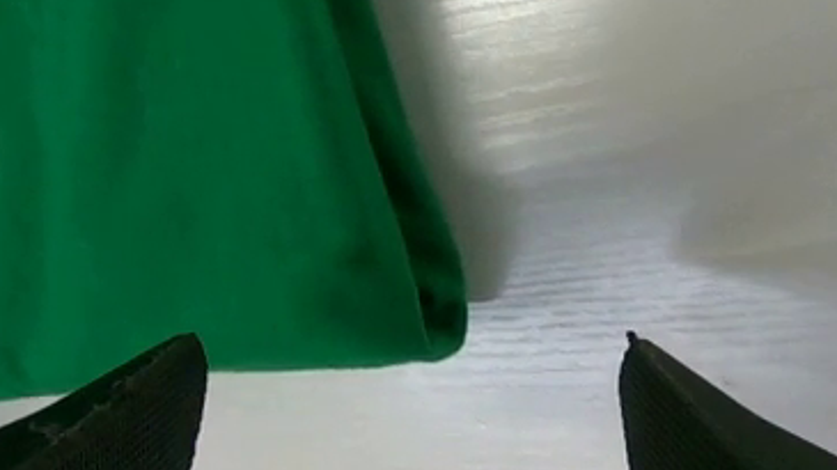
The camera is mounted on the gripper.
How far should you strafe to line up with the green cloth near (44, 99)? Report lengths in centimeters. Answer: Looks like 8.5 centimetres left.
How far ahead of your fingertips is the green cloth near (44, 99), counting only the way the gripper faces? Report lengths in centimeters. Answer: 7.4 centimetres ahead.
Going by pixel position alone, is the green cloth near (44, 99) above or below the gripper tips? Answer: In the image, the green cloth near (44, 99) is above the gripper tips.
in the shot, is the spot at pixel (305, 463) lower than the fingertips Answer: Yes.
